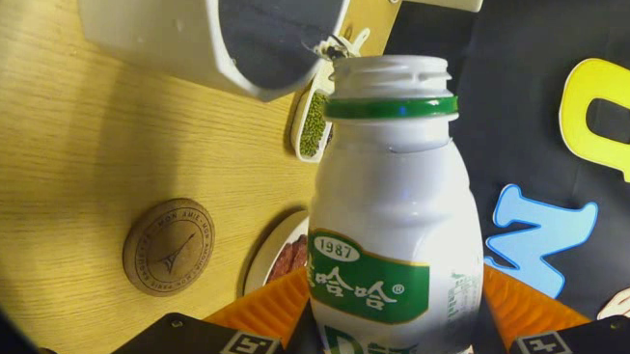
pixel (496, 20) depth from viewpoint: 0.581 metres
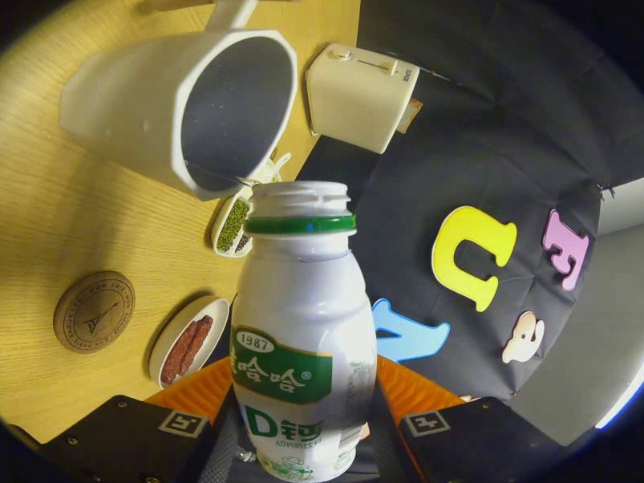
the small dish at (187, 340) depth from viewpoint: 0.377 metres
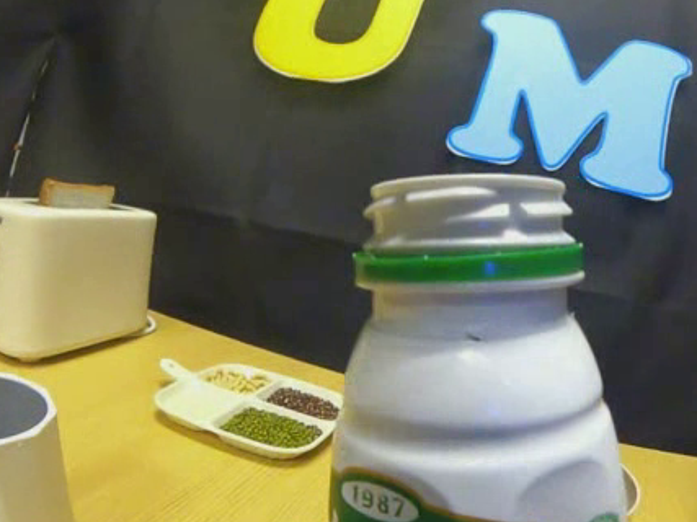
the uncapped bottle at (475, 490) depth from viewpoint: 0.070 metres
